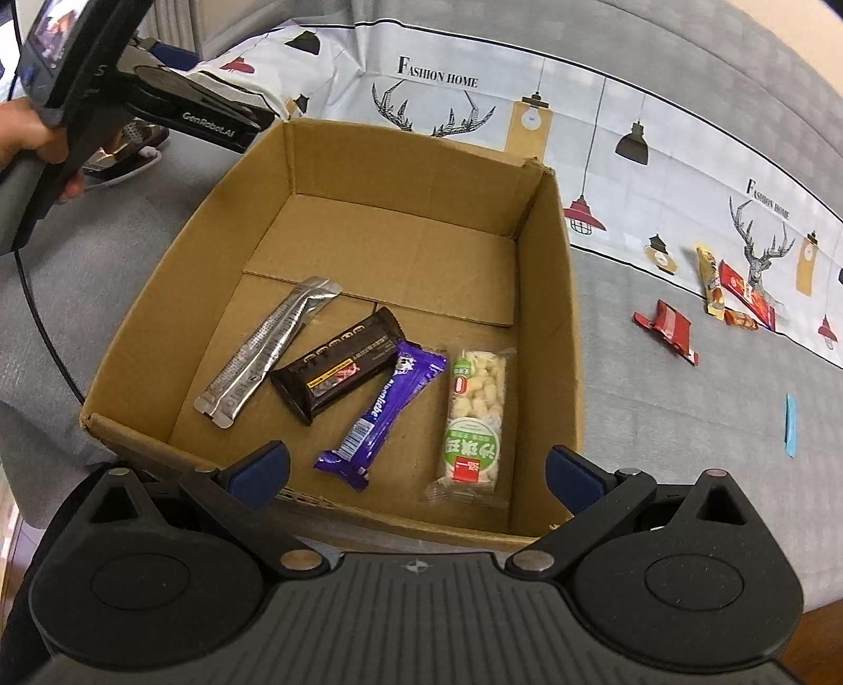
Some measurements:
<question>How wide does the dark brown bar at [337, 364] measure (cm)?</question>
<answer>4.5</answer>
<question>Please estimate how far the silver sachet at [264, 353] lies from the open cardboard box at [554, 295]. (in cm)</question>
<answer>23.2</answer>
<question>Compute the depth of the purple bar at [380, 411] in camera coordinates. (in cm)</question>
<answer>27.0</answer>
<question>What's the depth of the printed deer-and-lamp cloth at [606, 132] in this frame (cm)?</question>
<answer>48.1</answer>
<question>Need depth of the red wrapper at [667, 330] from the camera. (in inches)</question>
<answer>15.9</answer>
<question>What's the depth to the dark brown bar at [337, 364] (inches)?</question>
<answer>11.8</answer>
